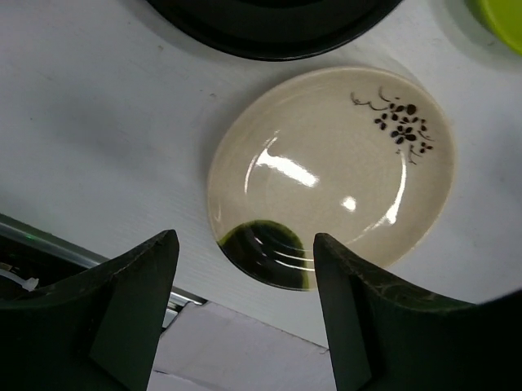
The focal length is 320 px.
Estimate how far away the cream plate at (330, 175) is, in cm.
18.4
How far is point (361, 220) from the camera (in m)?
0.22
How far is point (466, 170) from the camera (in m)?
0.21
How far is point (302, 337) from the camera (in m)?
0.29
